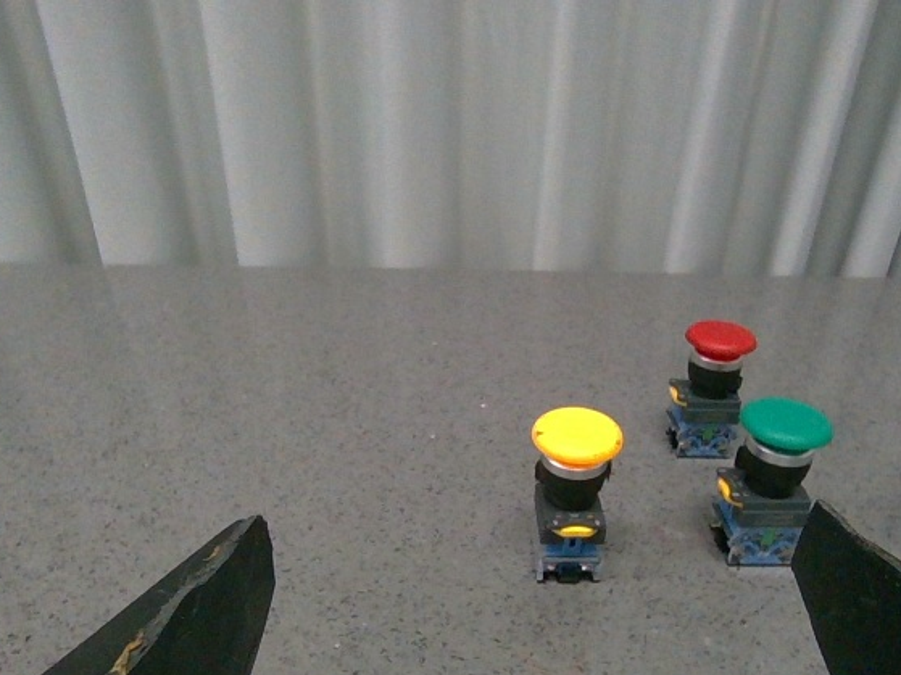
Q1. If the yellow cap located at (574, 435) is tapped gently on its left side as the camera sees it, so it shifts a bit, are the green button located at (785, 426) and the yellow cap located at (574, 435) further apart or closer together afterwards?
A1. closer together

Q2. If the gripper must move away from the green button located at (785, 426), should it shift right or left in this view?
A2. left

